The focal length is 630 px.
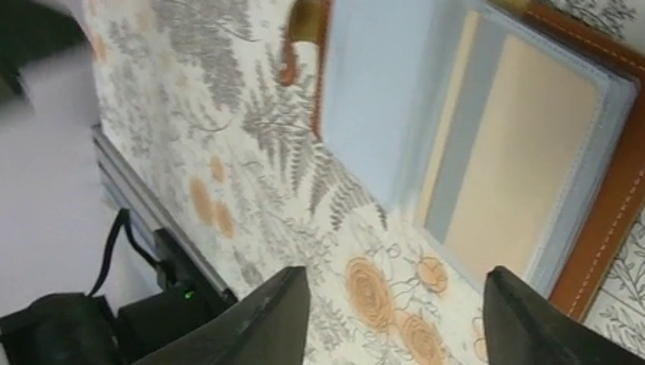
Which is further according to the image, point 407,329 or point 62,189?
point 62,189

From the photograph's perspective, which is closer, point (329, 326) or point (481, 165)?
point (481, 165)

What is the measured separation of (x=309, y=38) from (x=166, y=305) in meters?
0.309

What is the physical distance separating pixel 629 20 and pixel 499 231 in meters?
0.077

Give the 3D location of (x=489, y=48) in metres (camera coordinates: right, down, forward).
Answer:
(0.051, -0.041, 0.187)

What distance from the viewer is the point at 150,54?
49.6 cm

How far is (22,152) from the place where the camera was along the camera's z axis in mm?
711

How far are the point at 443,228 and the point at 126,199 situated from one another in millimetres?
528

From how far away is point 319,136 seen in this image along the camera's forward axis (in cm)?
30.0

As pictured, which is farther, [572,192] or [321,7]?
[321,7]

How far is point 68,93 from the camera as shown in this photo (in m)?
0.713

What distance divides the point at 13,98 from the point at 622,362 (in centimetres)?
13.9

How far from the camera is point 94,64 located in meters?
0.654

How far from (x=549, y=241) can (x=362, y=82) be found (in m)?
0.101

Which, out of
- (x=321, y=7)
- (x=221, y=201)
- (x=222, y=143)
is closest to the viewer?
(x=321, y=7)

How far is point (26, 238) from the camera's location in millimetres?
754

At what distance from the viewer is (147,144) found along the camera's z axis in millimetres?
573

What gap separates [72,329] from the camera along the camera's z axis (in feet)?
1.518

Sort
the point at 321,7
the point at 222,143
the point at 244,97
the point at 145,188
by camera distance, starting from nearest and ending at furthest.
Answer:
the point at 321,7
the point at 244,97
the point at 222,143
the point at 145,188

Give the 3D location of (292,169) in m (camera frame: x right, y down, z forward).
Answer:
(-0.015, -0.007, 0.346)

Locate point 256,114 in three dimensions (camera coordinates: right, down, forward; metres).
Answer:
(-0.037, -0.039, 0.368)

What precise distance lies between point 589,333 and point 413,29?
0.145 meters

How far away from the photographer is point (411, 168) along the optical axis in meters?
0.234
